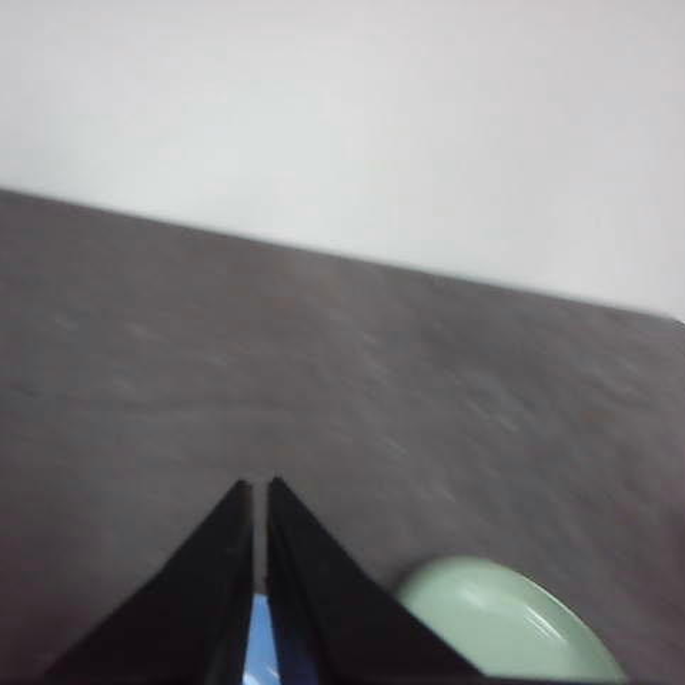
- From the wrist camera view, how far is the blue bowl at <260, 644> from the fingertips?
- Around 13.0 inches.
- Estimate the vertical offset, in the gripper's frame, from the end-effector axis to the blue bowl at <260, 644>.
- 9.9 inches down.
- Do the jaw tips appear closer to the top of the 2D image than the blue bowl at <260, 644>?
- Yes.
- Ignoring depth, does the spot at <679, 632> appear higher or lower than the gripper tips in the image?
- Lower.
